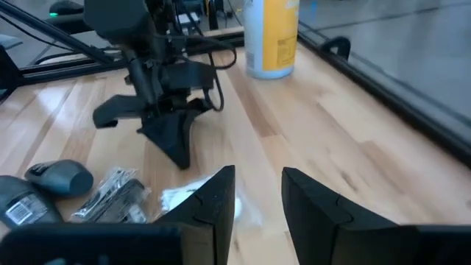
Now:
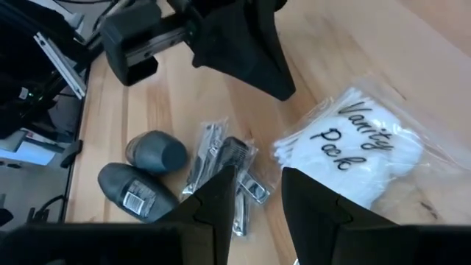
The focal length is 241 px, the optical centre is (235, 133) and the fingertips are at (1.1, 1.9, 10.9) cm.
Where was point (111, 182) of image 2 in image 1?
[1, 191]
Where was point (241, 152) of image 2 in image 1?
[138, 191]
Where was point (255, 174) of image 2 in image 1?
[142, 208]
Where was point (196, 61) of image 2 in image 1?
[140, 130]
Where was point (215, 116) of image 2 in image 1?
[127, 166]
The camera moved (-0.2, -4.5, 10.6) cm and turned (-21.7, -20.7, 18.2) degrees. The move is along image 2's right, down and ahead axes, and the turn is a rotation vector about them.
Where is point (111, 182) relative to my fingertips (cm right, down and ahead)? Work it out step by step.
Match in image 1: (1, 191)
Lens distortion: small
With the camera's turn undone = (1, 191) rotated by (21.7, 20.7, -18.2) degrees = (145, 138)
Disparity in y = 138 − 182 = -44 px
Pixels from centre = 138 − 133 = 5 px
Depth = (focal length × move down − pixels from centre × move ahead) ÷ disparity = (241 × (-4.5) − 5 × 10.6) ÷ (-44) = (-1084.5 − 53) ÷ (-44) = -1137.5 ÷ (-44) = 25.9 cm
Right of the camera = (x − centre x) × depth ÷ focal length = (111 − 235) × 25.9 ÷ 241 = -13.3 cm
Down from the camera = (y − centre y) × depth ÷ focal length = (182 − 133) × 25.9 ÷ 241 = 5.3 cm
Offset = (right, down, depth) − fingertips = (-13.3, 5.3, 25.9) − (1.1, 1.9, 10.9) = (-14.4, 3.4, 15.0) cm
Between the fingers? no
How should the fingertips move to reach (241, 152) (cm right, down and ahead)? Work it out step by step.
Match in image 1: (138, 191)
Lens distortion: small
With the camera's turn undone = (138, 191) rotated by (21.7, 20.7, -18.2) degrees = (237, 110)
Disparity in y = 110 − 152 = -42 px
Pixels from centre = 110 − 133 = -23 px
Depth = (focal length × move down − pixels from centre × move ahead) ÷ disparity = (241 × (-4.5) − (-23) × 10.6) ÷ (-42) = (-1084.5 − (-243.8)) ÷ (-42) = -840.7 ÷ (-42) = 20.0 cm
Right of the camera = (x − centre x) × depth ÷ focal length = (241 − 235) × 20.0 ÷ 241 = 0.5 cm
Down from the camera = (y − centre y) × depth ÷ focal length = (152 − 133) × 20.0 ÷ 241 = 1.6 cm
Offset = (right, down, depth) − fingertips = (0.5, 1.6, 20.0) − (1.1, 1.9, 10.9) = (-0.6, -0.3, 9.1) cm
Between the fingers? no
